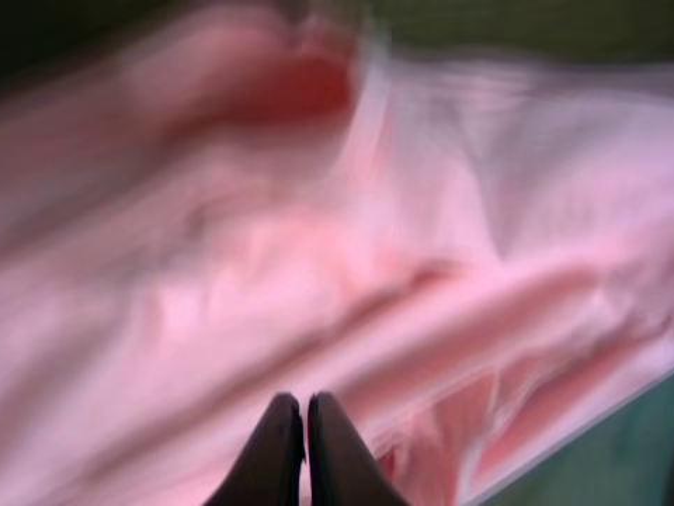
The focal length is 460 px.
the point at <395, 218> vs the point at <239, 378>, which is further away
Between the point at <239, 378> and the point at <395, 218>, the one that lies farther from the camera is the point at <395, 218>.

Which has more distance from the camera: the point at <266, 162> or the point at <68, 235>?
Seen from the camera, of the point at <68, 235> and the point at <266, 162> the further one is the point at <266, 162>.

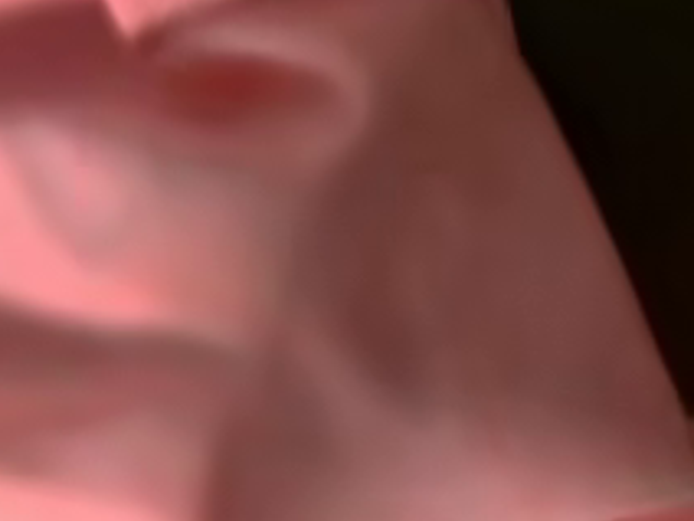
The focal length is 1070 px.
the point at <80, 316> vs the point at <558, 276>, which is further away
Between the point at <558, 276> and the point at <80, 316>, the one that lies farther from the camera is the point at <80, 316>.

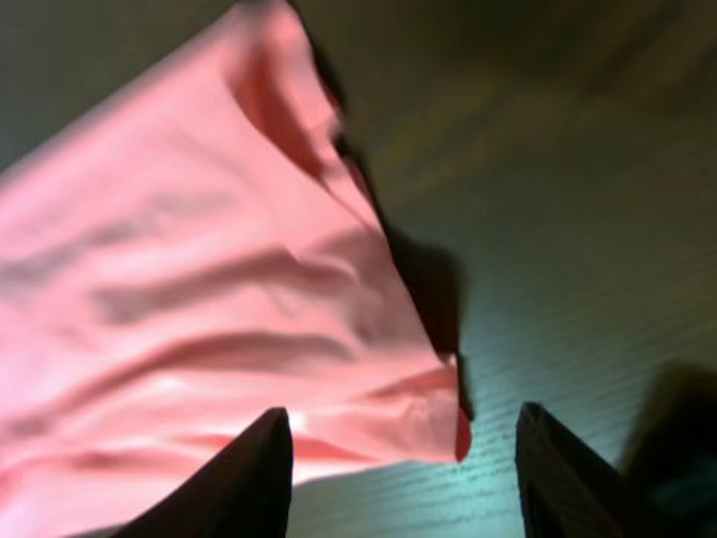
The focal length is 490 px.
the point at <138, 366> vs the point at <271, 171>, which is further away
Between the point at <271, 171> and the point at <138, 366>, the one that lies farther from the camera is the point at <138, 366>.

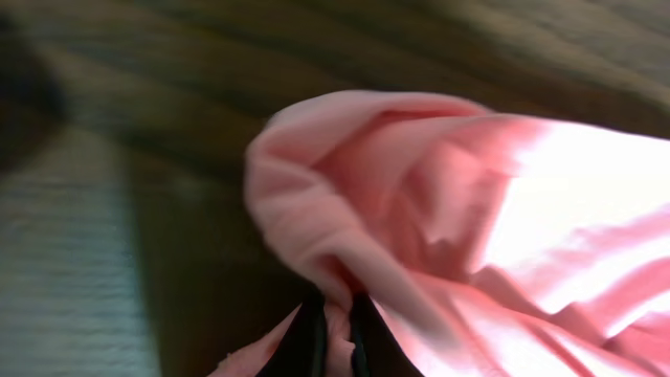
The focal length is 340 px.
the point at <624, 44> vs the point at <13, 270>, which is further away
Between the point at <13, 270> and the point at <624, 44>, the one that lies farther from the camera is the point at <624, 44>.

